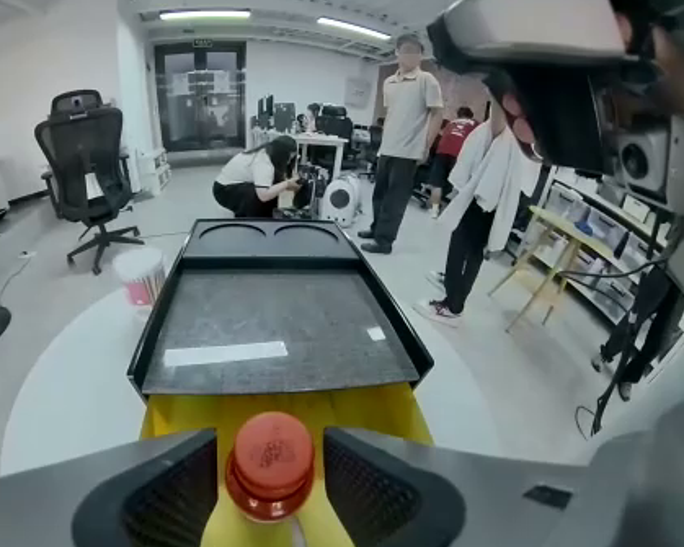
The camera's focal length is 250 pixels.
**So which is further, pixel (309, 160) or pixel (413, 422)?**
pixel (309, 160)

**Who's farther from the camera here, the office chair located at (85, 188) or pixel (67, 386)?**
the office chair located at (85, 188)

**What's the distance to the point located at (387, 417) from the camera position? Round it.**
0.2 m

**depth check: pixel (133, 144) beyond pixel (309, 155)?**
no

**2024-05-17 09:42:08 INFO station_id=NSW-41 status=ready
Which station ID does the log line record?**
NSW-41

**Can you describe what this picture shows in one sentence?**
A gripper's view of a red-capped object in front of a dark tray on a round white table, with several people in an office-like room behind.

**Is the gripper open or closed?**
Partly open, around a red-capped object

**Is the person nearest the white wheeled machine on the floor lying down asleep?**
No, that person is crouching.

